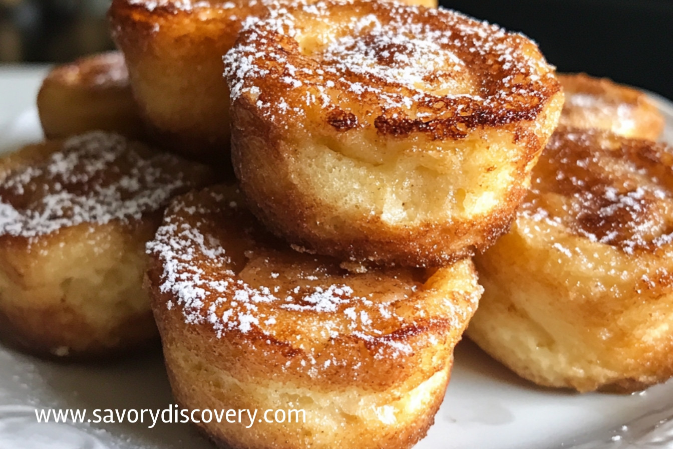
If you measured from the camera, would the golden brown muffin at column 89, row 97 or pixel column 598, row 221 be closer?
pixel column 598, row 221
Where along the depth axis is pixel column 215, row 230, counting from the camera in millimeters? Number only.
328
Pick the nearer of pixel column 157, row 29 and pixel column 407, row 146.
pixel column 407, row 146
